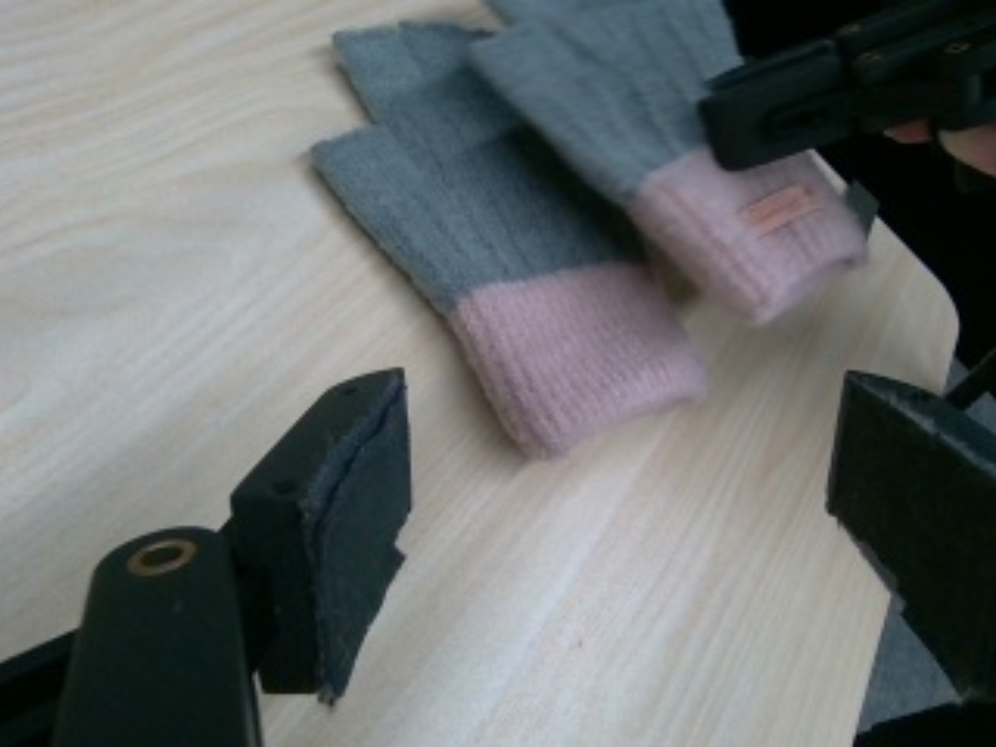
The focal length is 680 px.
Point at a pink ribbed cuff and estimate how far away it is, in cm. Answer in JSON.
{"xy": [757, 228], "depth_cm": 20.5}
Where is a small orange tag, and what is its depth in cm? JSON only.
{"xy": [789, 203], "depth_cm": 21.3}
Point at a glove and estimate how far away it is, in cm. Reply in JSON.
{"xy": [515, 250], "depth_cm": 20.9}
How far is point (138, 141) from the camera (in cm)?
17.9
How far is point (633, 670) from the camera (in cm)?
18.4
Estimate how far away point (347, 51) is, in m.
0.216
